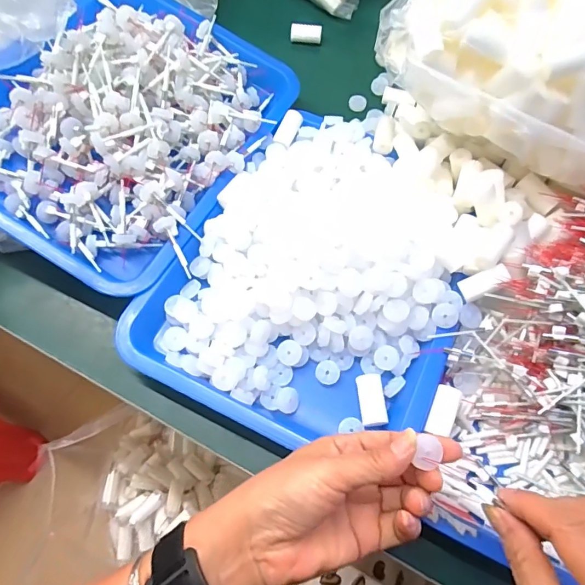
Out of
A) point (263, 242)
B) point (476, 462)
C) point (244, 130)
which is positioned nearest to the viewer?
point (476, 462)

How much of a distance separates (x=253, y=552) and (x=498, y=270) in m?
0.277

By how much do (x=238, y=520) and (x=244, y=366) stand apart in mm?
135

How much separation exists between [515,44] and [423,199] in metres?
0.138

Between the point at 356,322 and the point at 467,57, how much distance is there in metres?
0.233

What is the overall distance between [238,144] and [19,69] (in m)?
0.225

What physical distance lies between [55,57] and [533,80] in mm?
416

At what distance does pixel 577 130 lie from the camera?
349 mm

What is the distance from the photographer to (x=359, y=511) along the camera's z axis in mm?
279

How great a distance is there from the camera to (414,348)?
0.372 metres

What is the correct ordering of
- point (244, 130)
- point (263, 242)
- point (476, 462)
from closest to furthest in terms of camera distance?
point (476, 462), point (263, 242), point (244, 130)

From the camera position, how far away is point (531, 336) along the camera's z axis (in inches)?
14.33

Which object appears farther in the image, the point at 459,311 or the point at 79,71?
the point at 79,71

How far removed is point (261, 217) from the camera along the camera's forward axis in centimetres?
41.4

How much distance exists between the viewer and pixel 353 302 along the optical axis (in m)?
0.376

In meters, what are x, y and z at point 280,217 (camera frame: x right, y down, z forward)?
(-0.012, -0.071, 0.414)

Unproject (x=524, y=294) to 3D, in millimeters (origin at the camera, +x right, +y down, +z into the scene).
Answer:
(188, 2, 356)

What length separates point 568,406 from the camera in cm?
33.1

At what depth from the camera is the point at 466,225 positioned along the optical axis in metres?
0.404

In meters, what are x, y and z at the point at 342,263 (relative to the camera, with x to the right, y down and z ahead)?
(0.042, -0.025, 0.375)

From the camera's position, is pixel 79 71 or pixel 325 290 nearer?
pixel 325 290

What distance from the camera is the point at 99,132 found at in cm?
39.0

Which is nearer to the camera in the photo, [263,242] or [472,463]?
[472,463]
